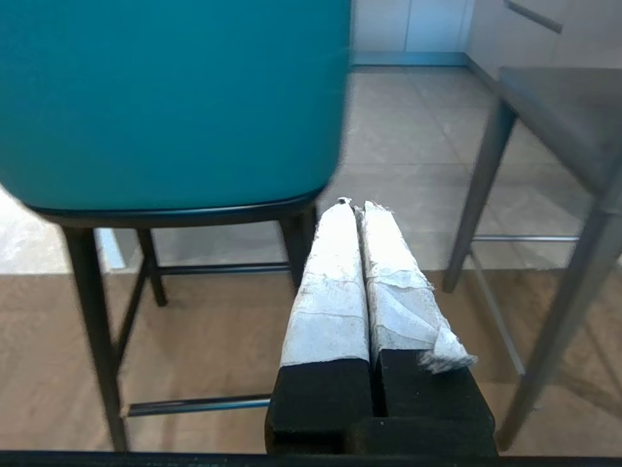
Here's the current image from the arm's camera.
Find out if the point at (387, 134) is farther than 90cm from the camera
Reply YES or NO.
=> YES
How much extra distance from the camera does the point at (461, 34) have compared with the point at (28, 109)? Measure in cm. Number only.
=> 211.1
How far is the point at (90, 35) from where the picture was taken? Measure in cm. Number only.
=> 29.9
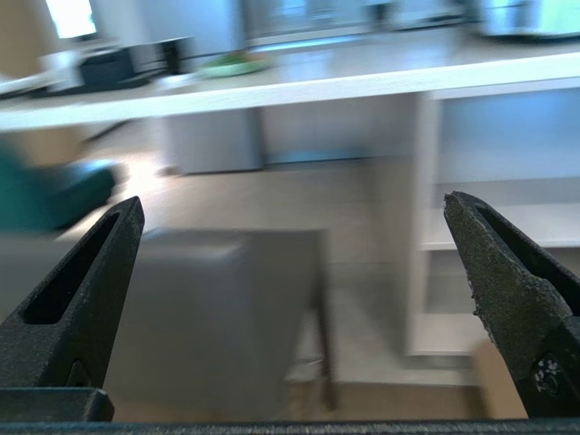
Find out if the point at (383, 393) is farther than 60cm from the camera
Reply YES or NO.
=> YES
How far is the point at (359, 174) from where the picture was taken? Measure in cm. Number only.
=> 241.7
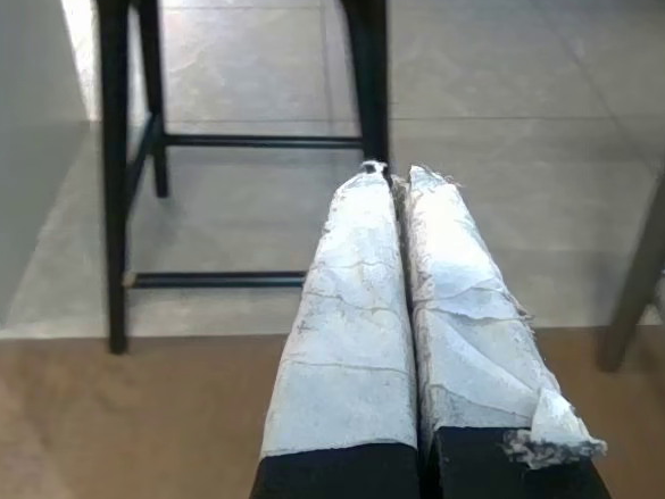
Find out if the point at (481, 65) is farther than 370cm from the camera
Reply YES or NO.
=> NO
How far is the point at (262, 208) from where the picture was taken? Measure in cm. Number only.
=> 129.3
